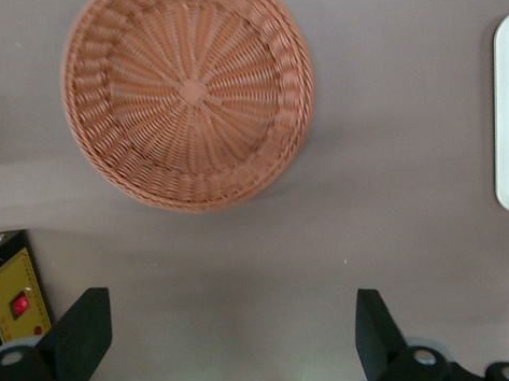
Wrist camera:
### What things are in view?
A round woven basket, two black gripper fingers, part of a yellow and black box with a red switch, and the edge of a white object on a grey surface.

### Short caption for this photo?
Overhead view from a robot gripper

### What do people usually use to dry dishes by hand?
A dish towel

### Find: distance between gripper tips and the basket near [189, 83].
40.2 cm

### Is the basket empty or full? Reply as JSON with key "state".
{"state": "empty"}

